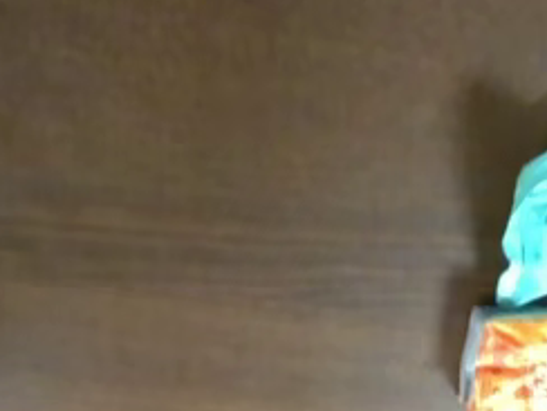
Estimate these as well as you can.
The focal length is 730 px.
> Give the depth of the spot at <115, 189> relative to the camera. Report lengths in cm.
Approx. 32.9 cm.
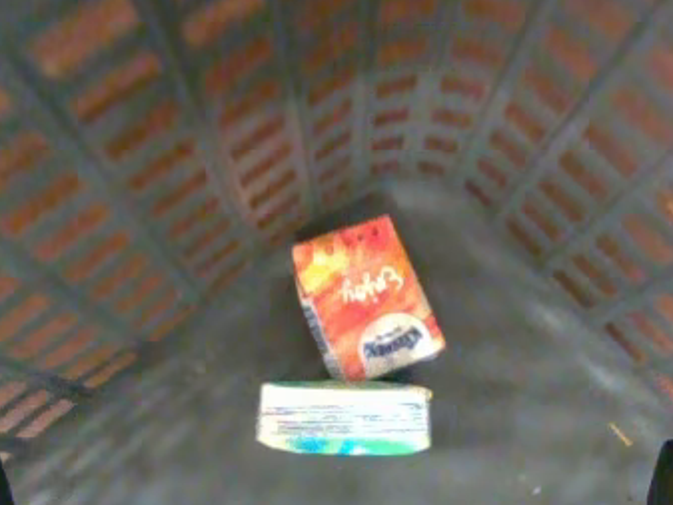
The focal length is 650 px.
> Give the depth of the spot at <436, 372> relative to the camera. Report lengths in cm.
Approx. 33.7 cm.
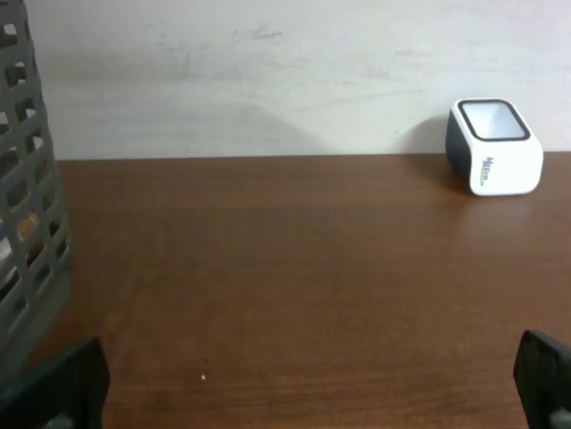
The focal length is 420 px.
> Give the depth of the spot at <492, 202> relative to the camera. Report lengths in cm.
Approx. 48.5 cm.
